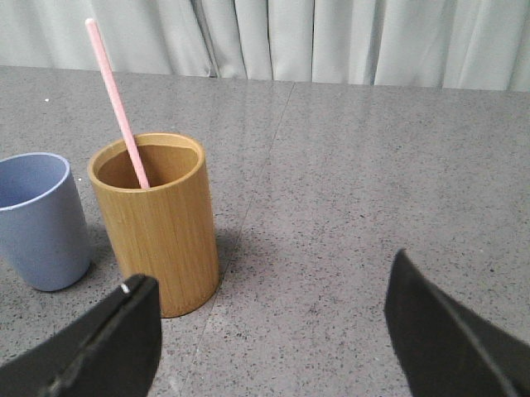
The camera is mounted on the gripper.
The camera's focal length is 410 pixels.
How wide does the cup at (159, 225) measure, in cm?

7.7 cm.

